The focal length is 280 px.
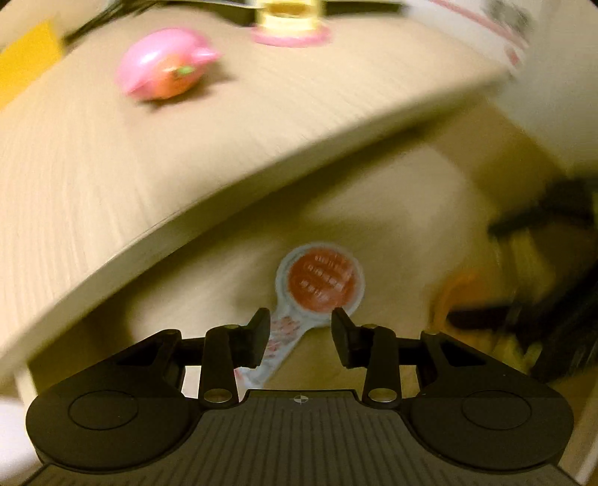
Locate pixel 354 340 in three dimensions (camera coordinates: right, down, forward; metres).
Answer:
(0.021, 0.033, 0.102)

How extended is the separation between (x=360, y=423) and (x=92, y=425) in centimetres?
6.1

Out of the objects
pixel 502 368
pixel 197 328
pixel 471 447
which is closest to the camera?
pixel 471 447

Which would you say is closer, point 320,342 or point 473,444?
point 473,444

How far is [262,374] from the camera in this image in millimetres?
194

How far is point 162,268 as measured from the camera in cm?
21.1

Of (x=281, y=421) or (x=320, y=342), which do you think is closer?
(x=281, y=421)

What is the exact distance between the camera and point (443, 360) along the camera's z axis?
0.07m

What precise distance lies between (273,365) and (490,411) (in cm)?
17.2

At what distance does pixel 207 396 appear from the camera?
0.198 ft

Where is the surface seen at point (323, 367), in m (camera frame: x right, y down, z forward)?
(0.018, 0.089, 0.202)

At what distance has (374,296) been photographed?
22.2 centimetres

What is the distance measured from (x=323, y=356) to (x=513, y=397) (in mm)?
168

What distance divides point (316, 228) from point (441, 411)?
0.659 ft

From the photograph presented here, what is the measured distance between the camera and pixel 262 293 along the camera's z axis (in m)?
0.21

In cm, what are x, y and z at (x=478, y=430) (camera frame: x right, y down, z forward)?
(3.9, 3.9, 4.1)

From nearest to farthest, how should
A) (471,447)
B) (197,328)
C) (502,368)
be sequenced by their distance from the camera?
1. (471,447)
2. (502,368)
3. (197,328)

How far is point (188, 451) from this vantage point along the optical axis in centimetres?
4.1

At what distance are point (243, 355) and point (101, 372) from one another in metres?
0.05

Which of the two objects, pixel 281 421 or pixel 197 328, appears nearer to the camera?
pixel 281 421

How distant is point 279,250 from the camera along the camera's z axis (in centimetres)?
22.9

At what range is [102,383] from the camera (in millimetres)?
54

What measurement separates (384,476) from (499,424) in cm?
3.0
